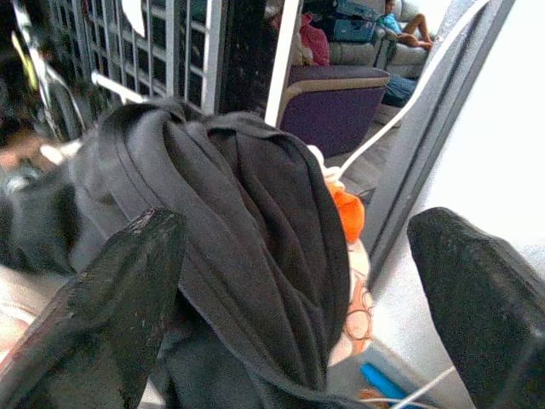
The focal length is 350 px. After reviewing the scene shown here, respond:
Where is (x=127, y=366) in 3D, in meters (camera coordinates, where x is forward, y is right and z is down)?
(0.069, -0.029, 0.033)

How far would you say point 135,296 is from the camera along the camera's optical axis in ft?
0.224

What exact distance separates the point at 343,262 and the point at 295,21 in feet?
2.538

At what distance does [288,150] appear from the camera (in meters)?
0.271

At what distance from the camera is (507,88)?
23.13 inches

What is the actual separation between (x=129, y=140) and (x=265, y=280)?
0.115 meters

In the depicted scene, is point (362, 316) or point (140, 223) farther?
point (362, 316)

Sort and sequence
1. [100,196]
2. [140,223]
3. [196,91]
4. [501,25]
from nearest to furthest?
[140,223] → [100,196] → [501,25] → [196,91]

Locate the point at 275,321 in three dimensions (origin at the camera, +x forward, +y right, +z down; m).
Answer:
(0.174, 0.001, 0.061)

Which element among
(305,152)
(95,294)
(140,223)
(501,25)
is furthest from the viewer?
(501,25)

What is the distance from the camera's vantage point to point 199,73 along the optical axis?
97.7 centimetres

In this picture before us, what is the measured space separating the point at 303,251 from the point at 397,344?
0.754 meters

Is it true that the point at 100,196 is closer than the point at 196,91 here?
Yes

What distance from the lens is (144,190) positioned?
187 mm

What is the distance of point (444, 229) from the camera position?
86mm

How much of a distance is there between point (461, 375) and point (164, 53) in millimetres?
1109

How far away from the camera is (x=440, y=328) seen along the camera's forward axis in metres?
0.088

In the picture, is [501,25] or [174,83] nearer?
[501,25]

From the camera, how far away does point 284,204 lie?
0.838 ft

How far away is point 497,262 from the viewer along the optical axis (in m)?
0.070

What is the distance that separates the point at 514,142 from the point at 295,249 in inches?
22.15

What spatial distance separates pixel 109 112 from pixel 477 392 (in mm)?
217

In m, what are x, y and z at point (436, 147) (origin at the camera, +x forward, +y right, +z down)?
(0.671, 0.319, -0.104)
